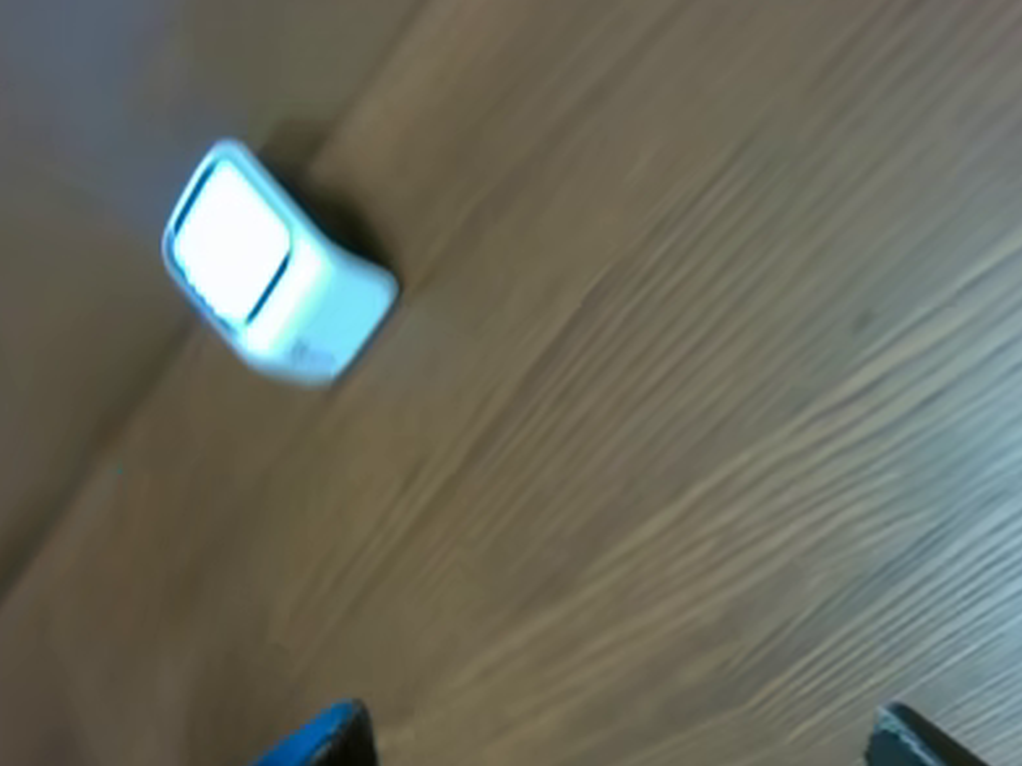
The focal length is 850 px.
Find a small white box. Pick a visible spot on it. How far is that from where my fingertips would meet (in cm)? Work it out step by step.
Where the fingertips would meet: pixel (613, 749), depth ≈ 9.5 cm
Small white box: pixel (285, 290), depth ≈ 49.1 cm
Ahead = object depth − fingertip depth = 49.1 − 9.5 = 39.6 cm
Right of the fingertips ≈ -19.2 cm
Down from the fingertips ≈ -12.1 cm
Distance = √(ahead² + right² + down²) = √(39.6² + (-19.2)² + (-12.1)²) = 45.6 cm
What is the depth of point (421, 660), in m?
0.49
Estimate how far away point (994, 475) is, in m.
0.31
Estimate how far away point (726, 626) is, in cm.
37.1
